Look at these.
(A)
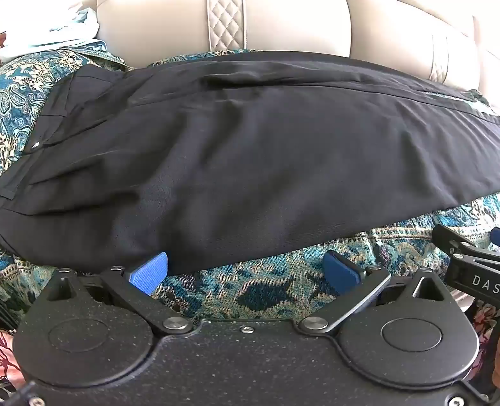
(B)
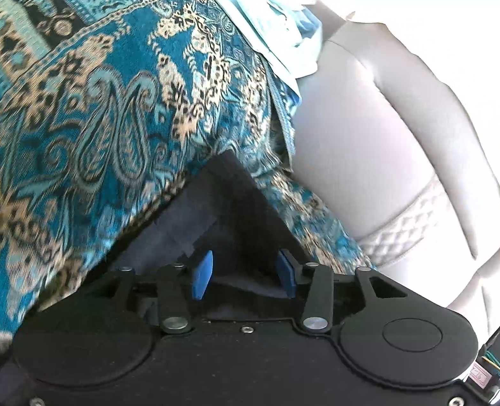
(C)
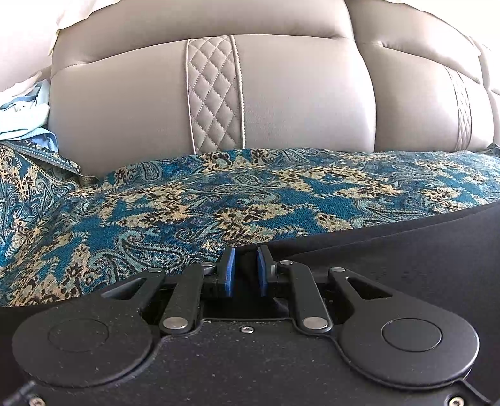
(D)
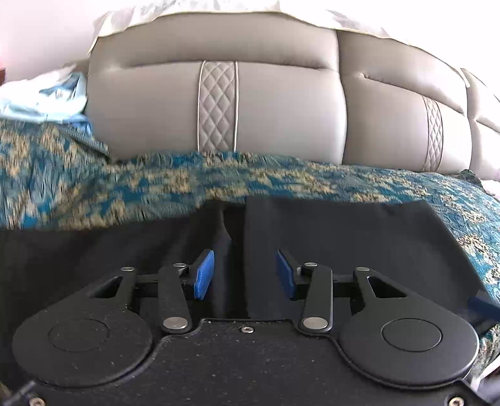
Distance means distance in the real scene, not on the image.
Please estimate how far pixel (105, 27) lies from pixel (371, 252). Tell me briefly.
Straight line: 77.9 centimetres.
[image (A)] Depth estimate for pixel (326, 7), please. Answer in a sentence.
The camera is 42.1 centimetres from pixel (326, 7).
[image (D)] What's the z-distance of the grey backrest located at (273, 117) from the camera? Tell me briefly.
Roughly 52.2 centimetres.
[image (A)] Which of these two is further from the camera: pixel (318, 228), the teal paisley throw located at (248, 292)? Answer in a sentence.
I think pixel (318, 228).
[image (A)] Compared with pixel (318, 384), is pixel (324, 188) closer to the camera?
No
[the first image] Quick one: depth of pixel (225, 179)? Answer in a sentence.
I'd estimate 16.3 centimetres.
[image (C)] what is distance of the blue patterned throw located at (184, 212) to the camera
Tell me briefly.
23.3 centimetres from the camera.
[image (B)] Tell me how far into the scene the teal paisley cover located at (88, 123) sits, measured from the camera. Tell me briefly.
Maybe 11.6 centimetres.
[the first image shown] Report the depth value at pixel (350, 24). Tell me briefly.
About 45.2 centimetres.
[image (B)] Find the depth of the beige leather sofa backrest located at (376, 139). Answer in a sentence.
It's 36.8 centimetres away.
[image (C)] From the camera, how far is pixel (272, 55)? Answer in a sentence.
Pixel (272, 55) sits about 36.1 centimetres away.
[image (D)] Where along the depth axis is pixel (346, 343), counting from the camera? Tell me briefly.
Looks like 5.1 centimetres.
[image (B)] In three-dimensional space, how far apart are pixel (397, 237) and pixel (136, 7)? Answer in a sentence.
I get 52.1 centimetres.
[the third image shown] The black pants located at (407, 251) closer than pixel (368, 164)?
Yes
